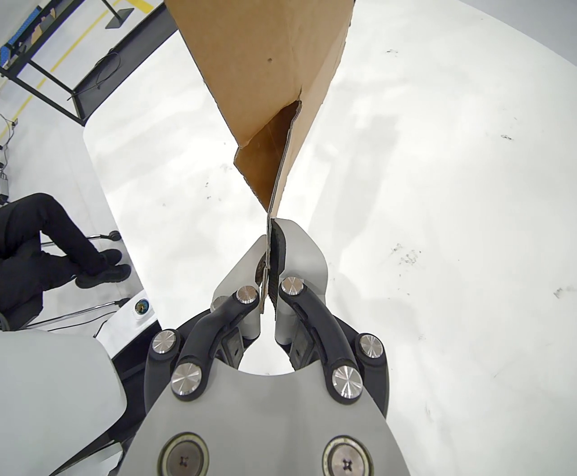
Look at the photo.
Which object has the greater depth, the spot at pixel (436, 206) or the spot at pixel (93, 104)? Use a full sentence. Of the spot at pixel (436, 206) and the spot at pixel (93, 104), the one sitting further away is the spot at pixel (93, 104).
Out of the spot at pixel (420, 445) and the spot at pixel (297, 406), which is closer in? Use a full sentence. Between the spot at pixel (420, 445) and the spot at pixel (297, 406), the one closer to the camera is the spot at pixel (297, 406).
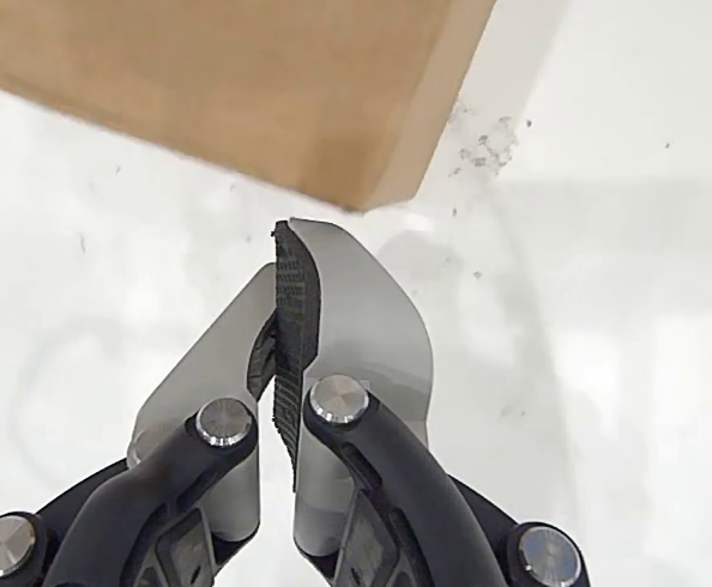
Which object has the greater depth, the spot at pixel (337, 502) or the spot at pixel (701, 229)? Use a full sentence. Of the spot at pixel (337, 502) and the spot at pixel (701, 229), the one sitting further away is the spot at pixel (701, 229).
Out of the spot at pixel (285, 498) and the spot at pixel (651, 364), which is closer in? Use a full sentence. Between the spot at pixel (285, 498) and the spot at pixel (651, 364), the one closer to the camera is the spot at pixel (651, 364).
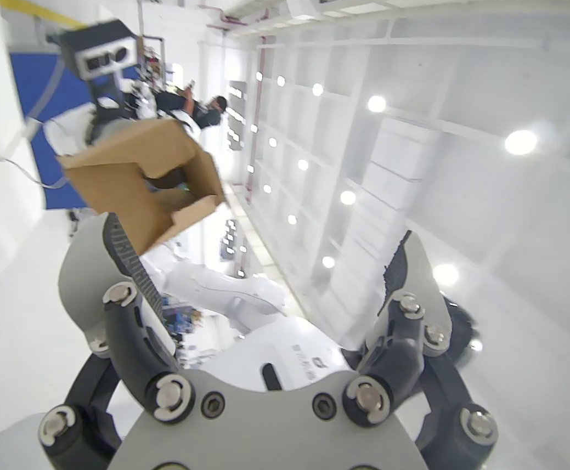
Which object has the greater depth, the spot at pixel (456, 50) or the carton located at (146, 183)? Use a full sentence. Of the spot at pixel (456, 50) and the carton located at (146, 183), the one sitting further away is the spot at pixel (456, 50).
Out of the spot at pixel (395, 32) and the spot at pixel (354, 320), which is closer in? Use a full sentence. Between the spot at pixel (395, 32) and the spot at pixel (354, 320), the one closer to the camera is the spot at pixel (395, 32).
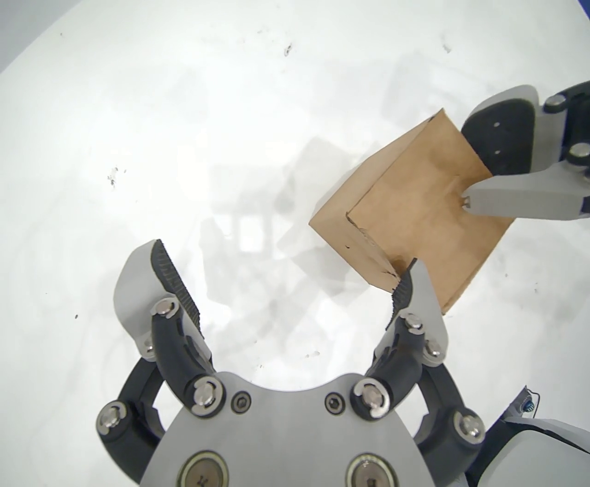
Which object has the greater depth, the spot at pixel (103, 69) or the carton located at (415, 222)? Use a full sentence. Of the spot at pixel (103, 69) and the carton located at (415, 222), the one sitting further away is the spot at pixel (103, 69).
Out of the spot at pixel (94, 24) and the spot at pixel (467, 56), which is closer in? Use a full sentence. Between the spot at pixel (94, 24) and the spot at pixel (467, 56), the one closer to the camera is the spot at pixel (94, 24).
